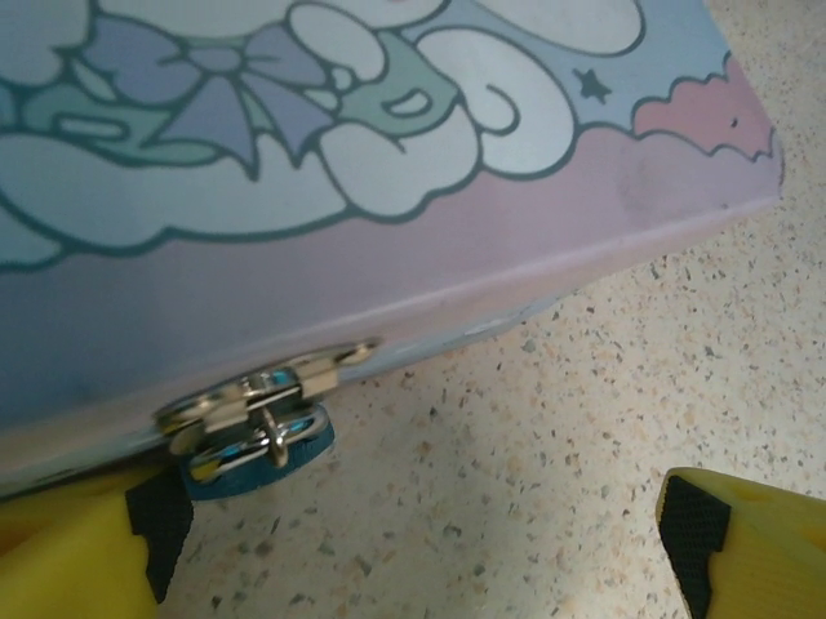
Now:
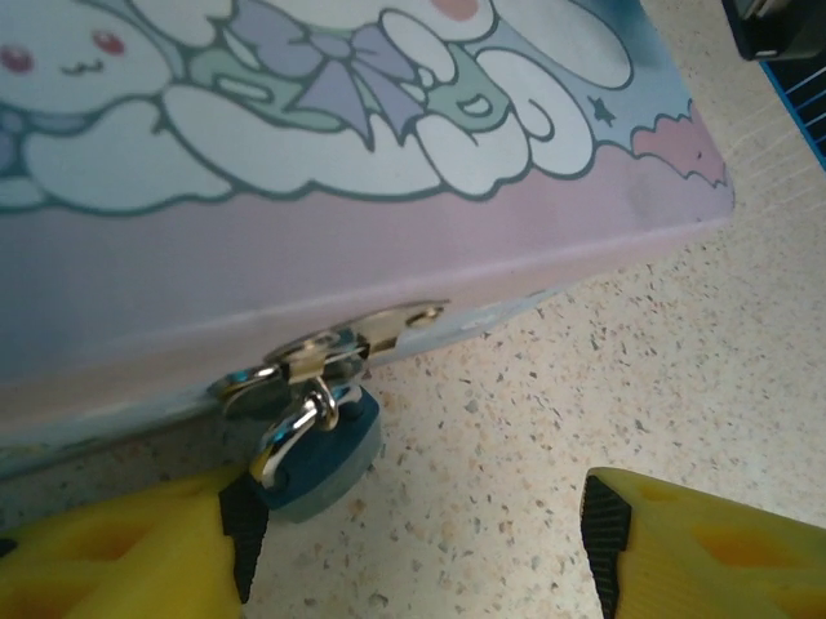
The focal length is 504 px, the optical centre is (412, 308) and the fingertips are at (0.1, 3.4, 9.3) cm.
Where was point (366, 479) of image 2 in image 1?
[431, 423]
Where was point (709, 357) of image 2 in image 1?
[787, 274]
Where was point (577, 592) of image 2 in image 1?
[650, 518]
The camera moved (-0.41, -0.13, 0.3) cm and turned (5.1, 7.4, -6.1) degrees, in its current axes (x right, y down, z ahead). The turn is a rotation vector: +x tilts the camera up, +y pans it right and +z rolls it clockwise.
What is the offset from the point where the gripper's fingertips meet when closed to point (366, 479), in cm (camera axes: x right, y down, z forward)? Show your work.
Same point in image 1: (431, 423)
Lens distortion: small
With the camera's turn undone = (431, 423) rotated by (-5.1, -7.4, 6.1) degrees = (350, 470)
Shift in x = 350 - 366 = -16 px
Pixels from centre = 350 - 412 = -62 px
Depth = (focal length × move right - pixels from centre × move ahead) / shift = (504 × (-0.41) - (-62) × 0.3) / (-16) = (-206.64 - (-18.6)) / (-16) = -188.04 / (-16) = 11.8 cm
Right of the camera = (x - centre x) × depth / focal length = (366 - 412) × 11.8 / 504 = -1.1 cm
Down from the camera = (y - centre y) × depth / focal length = (479 - 308) × 11.8 / 504 = 4.0 cm
Offset = (right, down, depth) - fingertips = (-1.1, 4.0, 11.8) - (0.1, 3.4, 9.3) = (-1.2, 0.6, 2.5) cm
Between the fingers? no
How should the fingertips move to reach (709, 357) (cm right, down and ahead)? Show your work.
Same point in image 1: (787, 274)
Lens distortion: small, but the parallax is too slight for a reliable depth
Depth by eye ≈ 21.3 cm
Right of the camera ≈ 12.7 cm
Down from the camera ≈ 2.1 cm
Offset = (right, down, depth) - fingertips = (12.7, 2.1, 21.3) - (0.1, 3.4, 9.3) = (12.6, -1.3, 12.0) cm
Between the fingers? no
